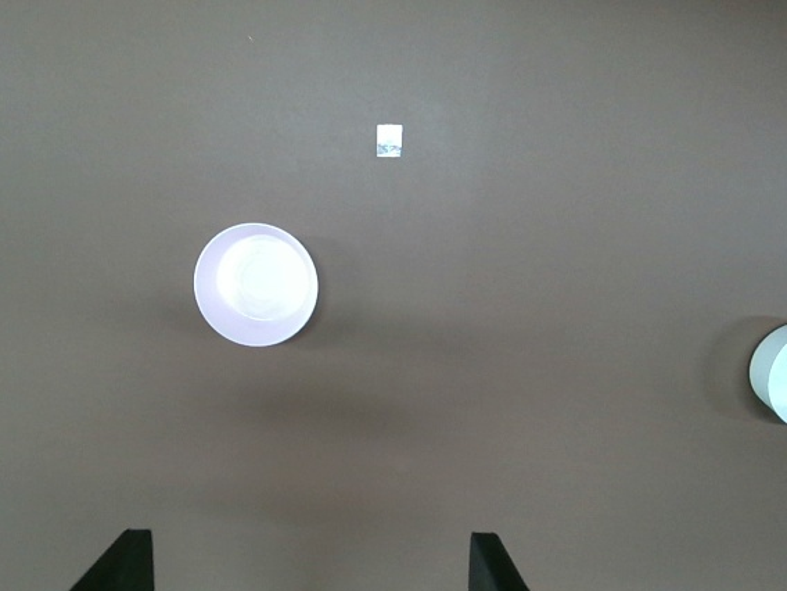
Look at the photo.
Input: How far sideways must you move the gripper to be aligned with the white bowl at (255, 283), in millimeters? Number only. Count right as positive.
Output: -86
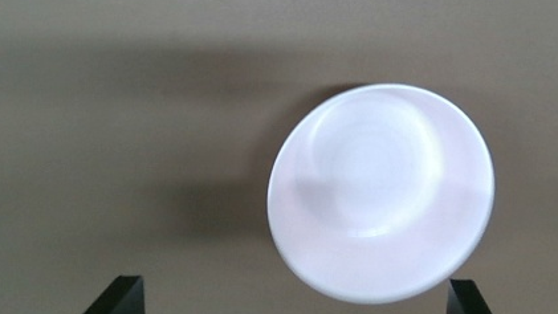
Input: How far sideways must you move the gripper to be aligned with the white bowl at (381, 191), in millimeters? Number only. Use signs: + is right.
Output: 41
